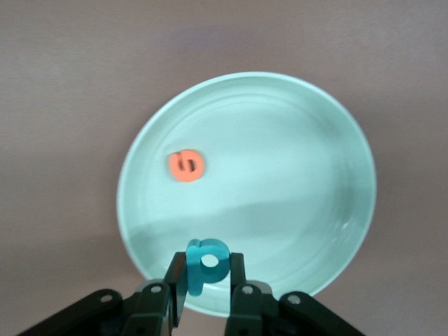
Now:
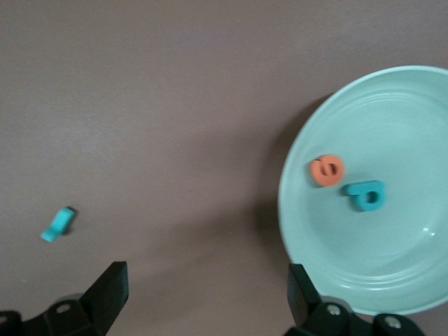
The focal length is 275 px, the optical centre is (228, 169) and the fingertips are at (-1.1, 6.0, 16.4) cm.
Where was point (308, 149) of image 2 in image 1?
[169, 140]
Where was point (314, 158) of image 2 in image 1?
[176, 150]
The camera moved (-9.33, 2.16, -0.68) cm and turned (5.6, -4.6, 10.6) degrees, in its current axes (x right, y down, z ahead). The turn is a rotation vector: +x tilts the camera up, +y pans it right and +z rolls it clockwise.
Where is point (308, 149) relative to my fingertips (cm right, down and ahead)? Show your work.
In image 1: (169, 140)
Lens distortion: small
With the camera's turn undone = (169, 140) rotated by (-5.6, 4.6, -10.6) degrees = (190, 176)
Shift in x = 190 - 308 = -118 px
Pixels from centre = 190 - 228 = -38 px
Depth = (focal length * move right - pixels from centre * move ahead) / shift = (275 * (-9.33) - (-38) * (-0.68)) / (-118) = (-2565.75 - 25.84) / (-118) = -2591.59 / (-118) = 22.0 cm
Right of the camera = (x - centre x) * depth / focal length = (308 - 228) * 22.0 / 275 = 6.4 cm
Down from the camera = (y - centre y) * depth / focal length = (149 - 169) * 22.0 / 275 = -1.6 cm
From the fingertips = (right, down, depth) - fingertips = (6.4, -1.6, 22.0) - (-1.1, 6.0, 16.4) = (7.5, -7.6, 5.6) cm
Between the fingers? no
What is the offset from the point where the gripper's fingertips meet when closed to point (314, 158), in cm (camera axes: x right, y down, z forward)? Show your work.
In image 1: (176, 150)
Lens distortion: small
With the camera's turn undone = (176, 150) rotated by (-5.6, 4.6, -10.6) degrees = (198, 185)
Shift in x = 198 - 314 = -116 px
Pixels from centre = 198 - 228 = -30 px
Depth = (focal length * move right - pixels from centre * move ahead) / shift = (275 * (-9.33) - (-30) * (-0.68)) / (-116) = (-2565.75 - 20.4) / (-116) = -2586.15 / (-116) = 22.3 cm
Right of the camera = (x - centre x) * depth / focal length = (314 - 228) * 22.3 / 275 = 7.0 cm
Down from the camera = (y - centre y) * depth / focal length = (158 - 169) * 22.3 / 275 = -0.9 cm
From the fingertips = (right, down, depth) - fingertips = (7.0, -0.9, 22.3) - (-1.1, 6.0, 16.4) = (8.1, -6.9, 5.9) cm
Between the fingers? no
